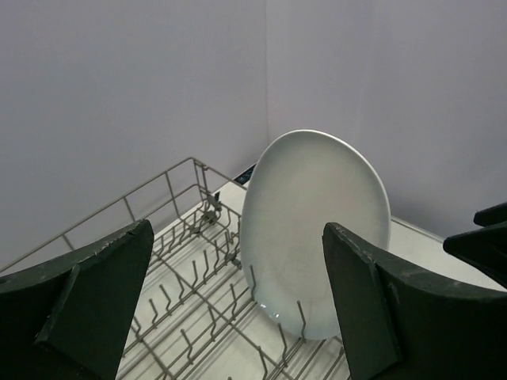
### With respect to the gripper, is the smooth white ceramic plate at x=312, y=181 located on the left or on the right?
Right

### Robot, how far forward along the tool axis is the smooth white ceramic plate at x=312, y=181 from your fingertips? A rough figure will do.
~16 centimetres

